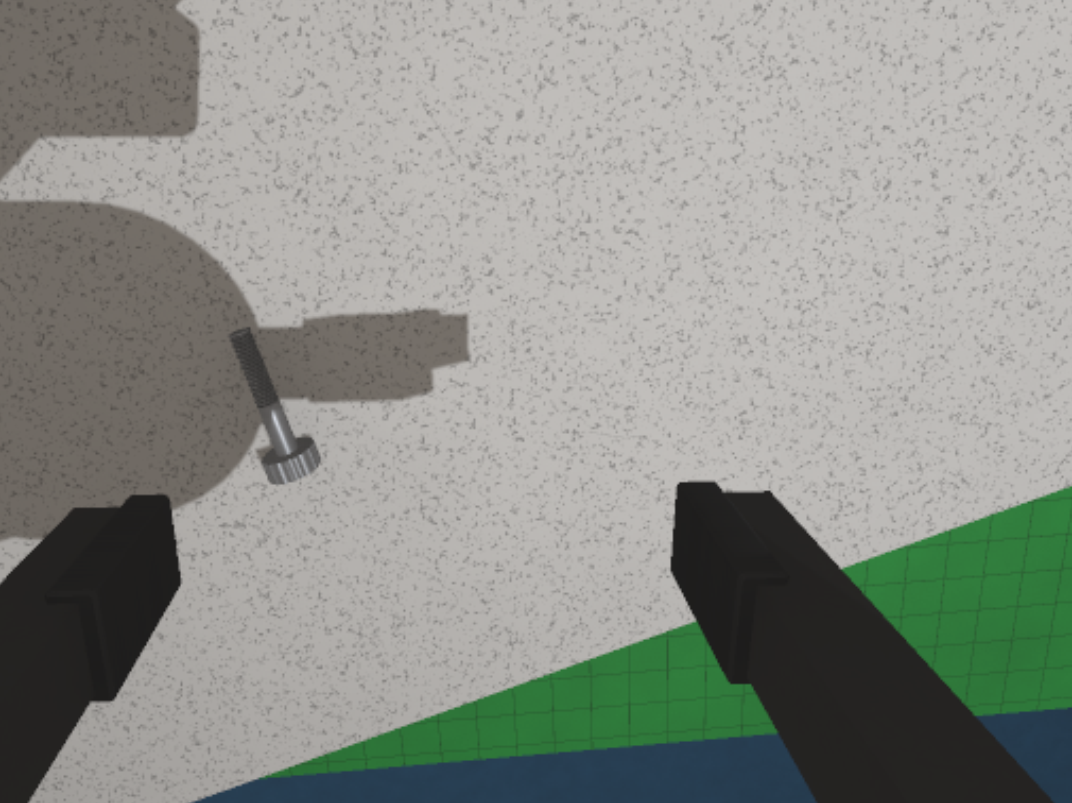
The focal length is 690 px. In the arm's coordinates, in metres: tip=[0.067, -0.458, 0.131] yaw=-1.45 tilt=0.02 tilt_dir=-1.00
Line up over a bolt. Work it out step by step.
Bolt: pixel (287, 447)
Where the gripper would land: (429, 319)
Error right in the picture ≈ -0.050 m
Error up in the picture ≈ -0.041 m
Picture right, in the arm's axes = (cos(yaw), sin(yaw)) = (cos(-1.45), sin(-1.45)) = (0.121, -0.993)
Picture up, in the arm's axes = (-sin(yaw), cos(yaw)) = (0.993, 0.121)
Move = error right · picture right + error up · picture up = -0.050 · (0.121, -0.993) + (-0.041) · (0.993, 0.121) = (-0.047, 0.045) m
Target = tip + move = (0.067, -0.458) + (-0.047, 0.045) = (0.020, -0.413) m
Length of the move = √((-0.047)² + 0.045²) = 0.065 m
Already lined up (within 0.02 m)? 0.065 ≥ 0.02, so no
